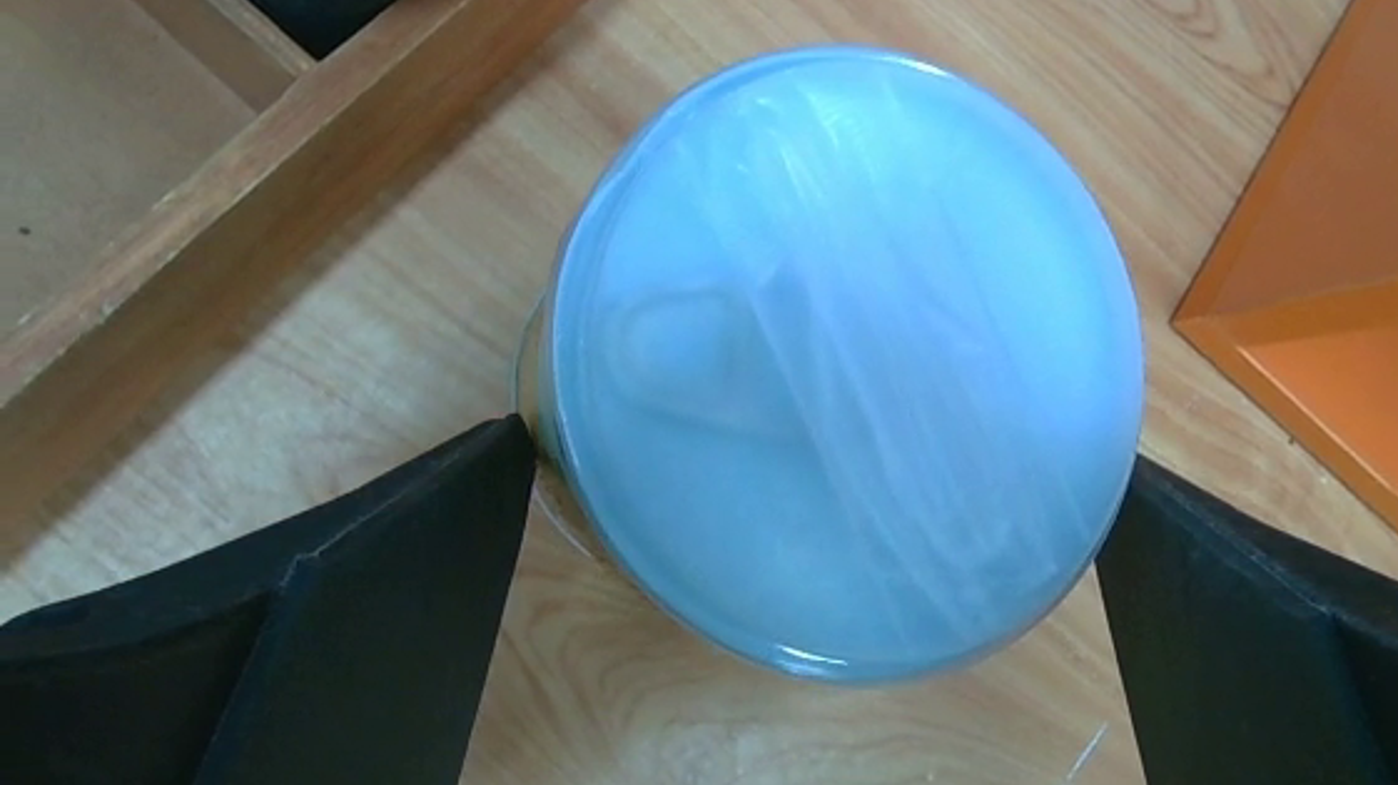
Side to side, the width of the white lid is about 7 cm.
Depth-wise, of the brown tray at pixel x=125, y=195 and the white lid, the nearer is the white lid.
